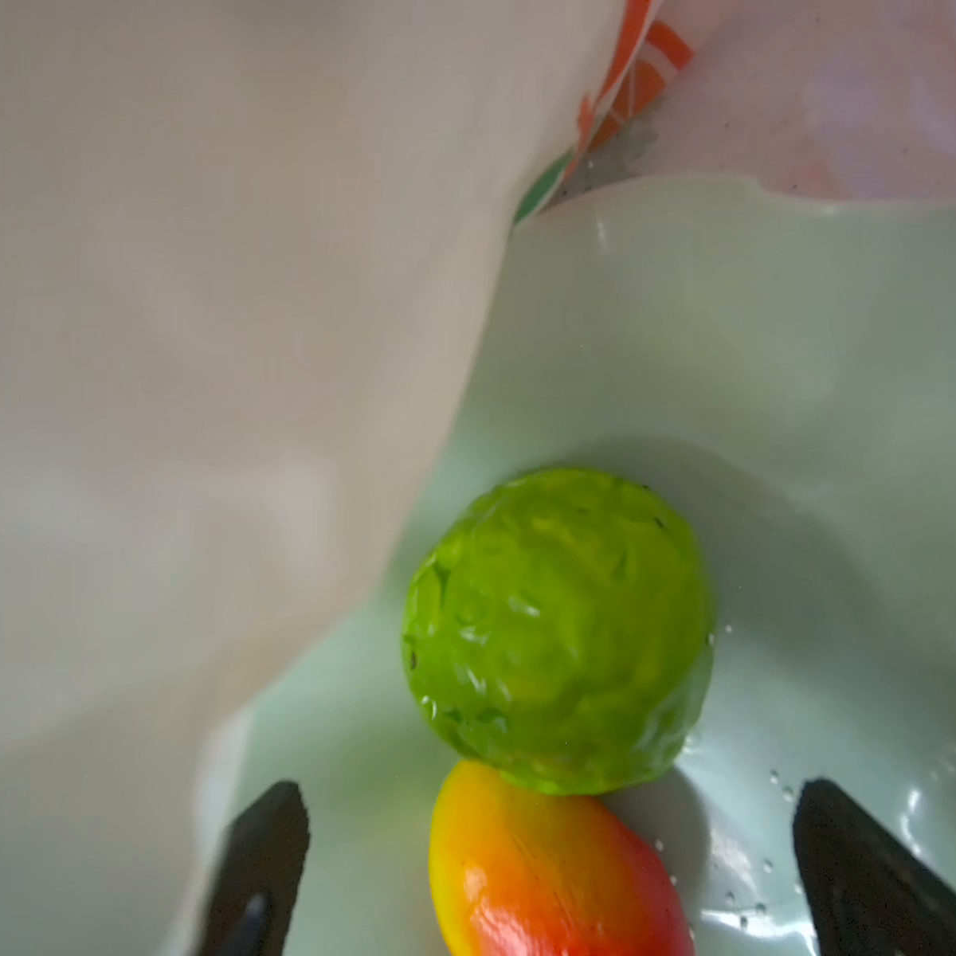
In which direction and by how much should the end effector translate sideways to align with the bumpy lime-green ball (m)? Tell me briefly.

About 0.003 m right.

How deep is the red-yellow mango relative to the fingertips, in the gripper's pointing direction (m)? Tell me briefly.

Around 0.016 m to go.

the move, not forward, that aims the claw at the red-yellow mango (m)? Tell me briefly.

Go 0.001 m right and 0.042 m down.

